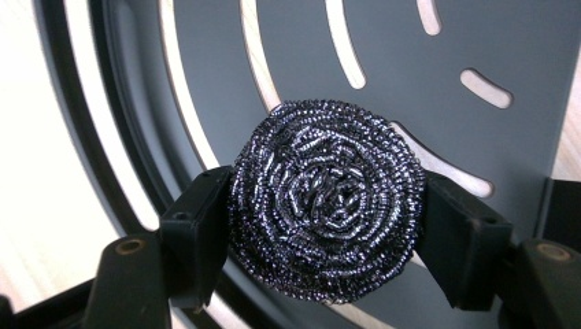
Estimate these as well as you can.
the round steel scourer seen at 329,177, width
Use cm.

About 5.2cm

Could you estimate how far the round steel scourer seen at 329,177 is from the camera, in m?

About 0.079m

